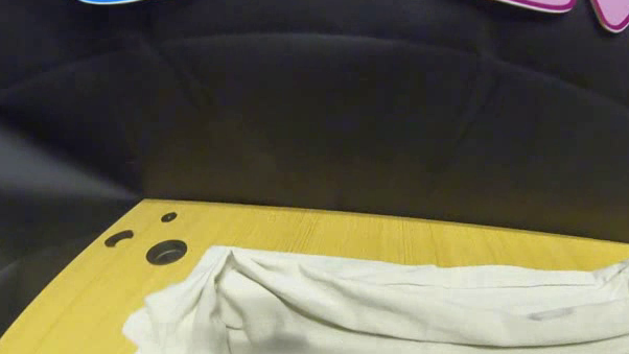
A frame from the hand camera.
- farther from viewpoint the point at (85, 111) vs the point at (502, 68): The point at (85, 111)
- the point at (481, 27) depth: 25.0 centimeters
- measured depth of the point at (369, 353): 21.7 centimeters
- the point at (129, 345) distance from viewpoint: 23.1 centimeters
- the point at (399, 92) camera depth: 31.4 centimeters
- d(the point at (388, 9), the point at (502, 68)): 12.1 centimeters
